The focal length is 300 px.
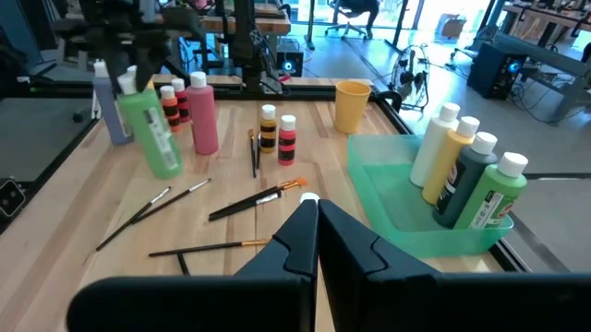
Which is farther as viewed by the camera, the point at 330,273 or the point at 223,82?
the point at 223,82

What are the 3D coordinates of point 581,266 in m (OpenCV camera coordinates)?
(1.439, 0.514, 1.473)

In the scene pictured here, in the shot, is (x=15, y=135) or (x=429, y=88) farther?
(x=429, y=88)

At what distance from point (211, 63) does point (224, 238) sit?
2841 millimetres

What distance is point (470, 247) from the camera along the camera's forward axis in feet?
1.41

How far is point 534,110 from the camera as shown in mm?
2922

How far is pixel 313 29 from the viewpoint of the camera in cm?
473.5

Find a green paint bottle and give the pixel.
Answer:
(157, 134)

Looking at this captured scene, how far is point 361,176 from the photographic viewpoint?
523mm

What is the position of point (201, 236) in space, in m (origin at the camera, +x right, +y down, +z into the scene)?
(-0.136, 0.110, 0.446)

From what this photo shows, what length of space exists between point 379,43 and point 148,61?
467.7 cm

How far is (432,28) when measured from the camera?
479.8cm

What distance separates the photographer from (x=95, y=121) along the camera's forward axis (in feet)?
2.26

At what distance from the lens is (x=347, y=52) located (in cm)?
402.7

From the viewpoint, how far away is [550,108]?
2977 millimetres

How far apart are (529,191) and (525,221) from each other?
342 millimetres

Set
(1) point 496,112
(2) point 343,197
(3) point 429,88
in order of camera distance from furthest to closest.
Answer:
(3) point 429,88 → (1) point 496,112 → (2) point 343,197

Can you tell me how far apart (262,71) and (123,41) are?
43.8 cm
